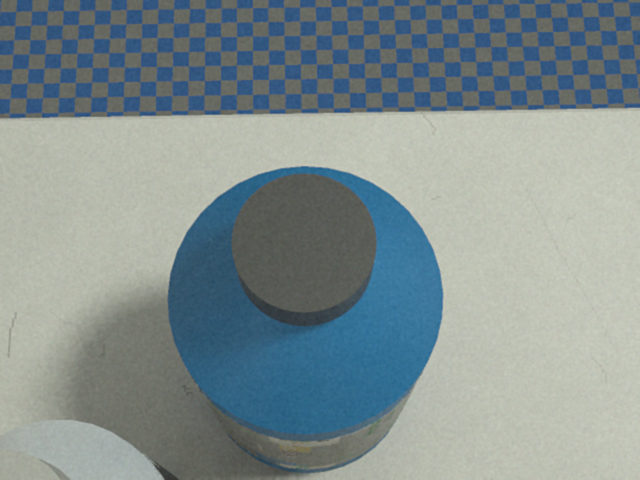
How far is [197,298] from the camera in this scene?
25.9cm

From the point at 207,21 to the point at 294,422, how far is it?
1120 millimetres

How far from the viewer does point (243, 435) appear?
30.1 centimetres

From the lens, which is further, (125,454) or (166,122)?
(166,122)

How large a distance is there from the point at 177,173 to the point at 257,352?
15.5 centimetres

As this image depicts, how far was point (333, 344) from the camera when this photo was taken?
0.245m

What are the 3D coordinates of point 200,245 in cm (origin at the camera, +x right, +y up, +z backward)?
(-2.9, -0.1, -26.5)

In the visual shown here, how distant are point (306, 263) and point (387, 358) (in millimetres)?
41

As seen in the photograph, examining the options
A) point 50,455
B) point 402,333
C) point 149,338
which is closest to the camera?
point 50,455

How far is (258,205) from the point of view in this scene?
0.755ft

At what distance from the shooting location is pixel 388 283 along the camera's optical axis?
0.251 metres

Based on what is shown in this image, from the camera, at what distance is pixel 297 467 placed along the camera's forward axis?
1.124ft

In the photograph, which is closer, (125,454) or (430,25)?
(125,454)

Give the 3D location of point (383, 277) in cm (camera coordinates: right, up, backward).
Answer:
(1.4, -0.8, -24.9)

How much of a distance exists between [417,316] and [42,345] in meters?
0.163

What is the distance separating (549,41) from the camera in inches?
52.13

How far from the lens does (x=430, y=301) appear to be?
0.872 ft

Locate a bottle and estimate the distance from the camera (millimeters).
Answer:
(305, 314), 225 millimeters
